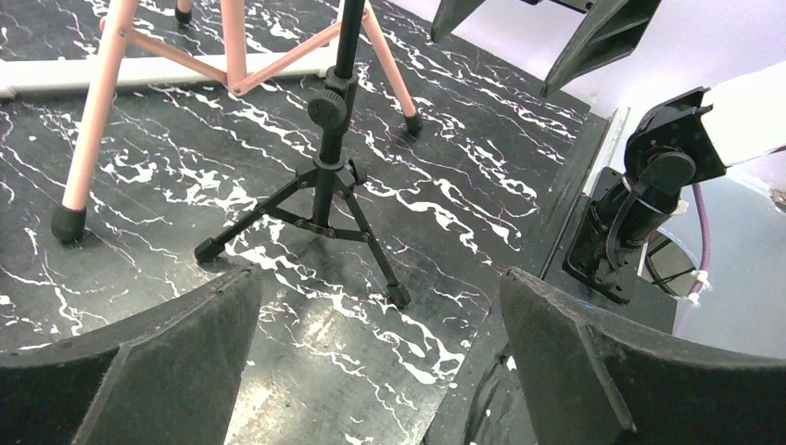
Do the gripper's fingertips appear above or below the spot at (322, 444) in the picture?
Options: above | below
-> above
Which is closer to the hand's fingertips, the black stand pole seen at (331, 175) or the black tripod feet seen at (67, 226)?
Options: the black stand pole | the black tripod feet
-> the black stand pole
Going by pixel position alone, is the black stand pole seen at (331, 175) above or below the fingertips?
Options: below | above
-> above
